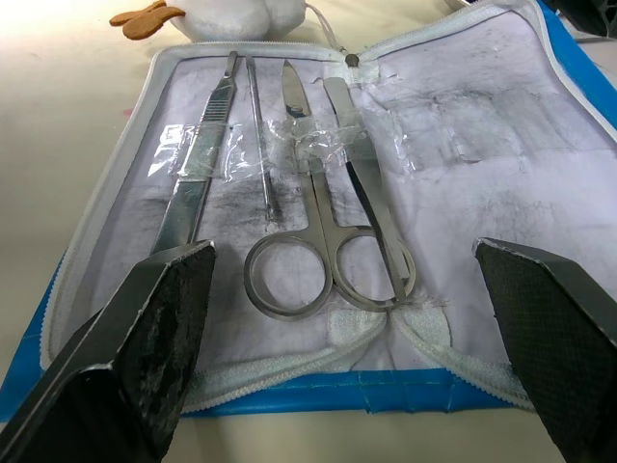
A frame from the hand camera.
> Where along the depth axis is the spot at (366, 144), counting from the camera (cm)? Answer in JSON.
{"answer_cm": 12.7}
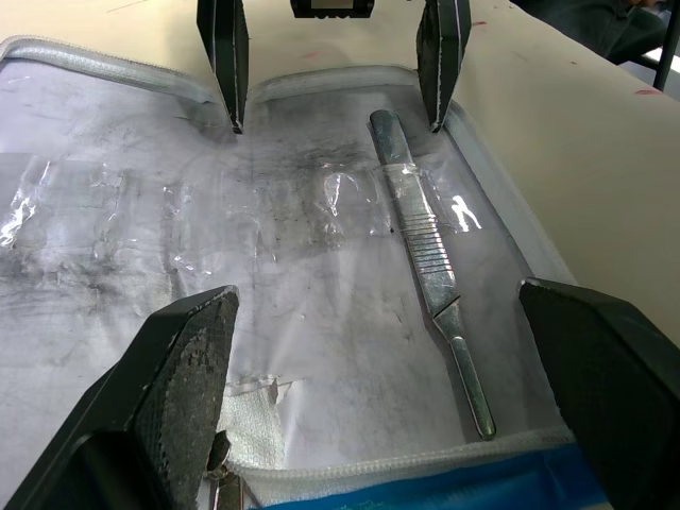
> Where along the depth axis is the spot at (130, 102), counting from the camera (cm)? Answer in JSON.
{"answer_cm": 15.8}
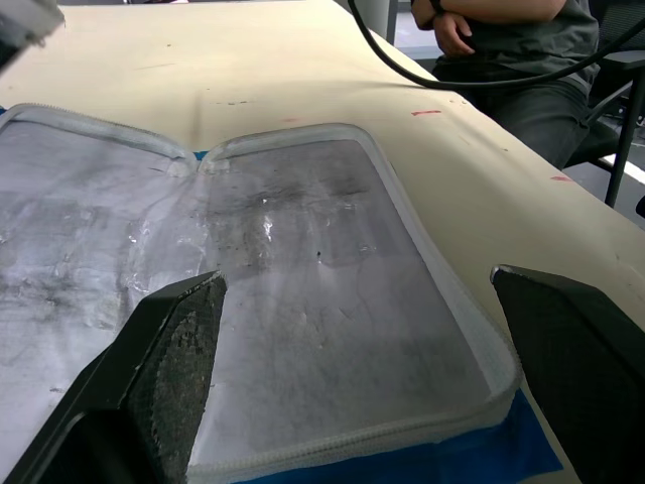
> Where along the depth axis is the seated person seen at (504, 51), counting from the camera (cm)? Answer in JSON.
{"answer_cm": 86.3}
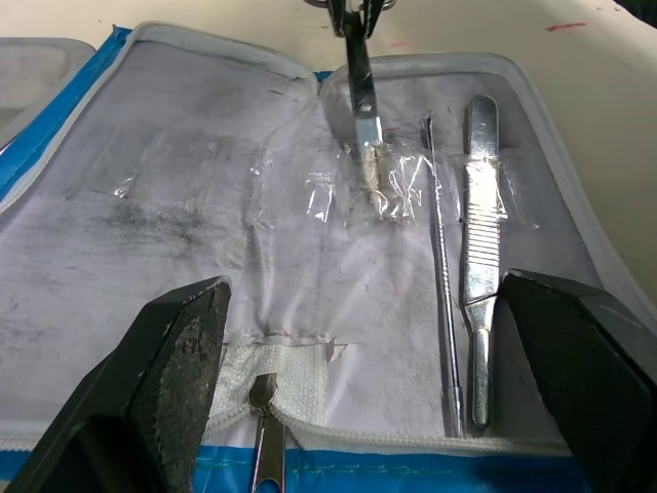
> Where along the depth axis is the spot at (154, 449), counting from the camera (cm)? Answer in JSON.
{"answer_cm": 6.0}
